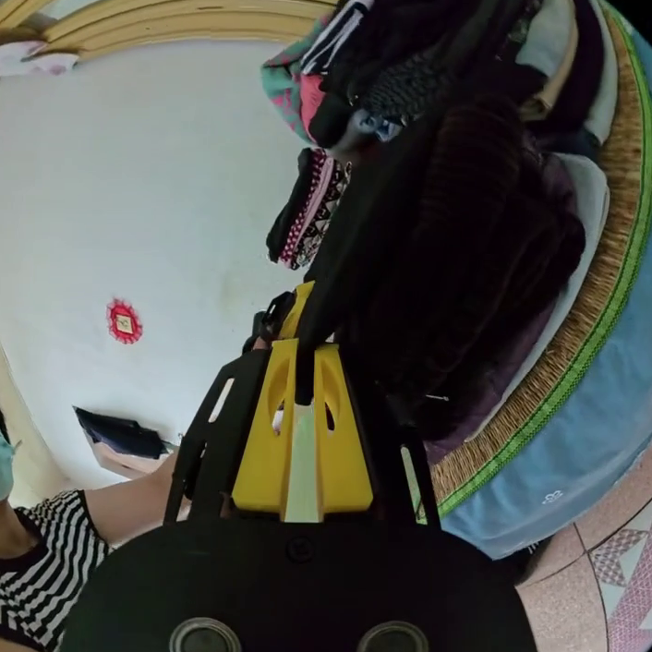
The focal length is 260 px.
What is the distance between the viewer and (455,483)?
298 mm

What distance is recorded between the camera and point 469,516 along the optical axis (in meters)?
0.252

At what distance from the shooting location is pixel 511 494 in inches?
8.62

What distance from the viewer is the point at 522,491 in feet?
0.682

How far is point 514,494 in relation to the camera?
0.214 m

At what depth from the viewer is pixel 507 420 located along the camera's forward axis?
267 millimetres
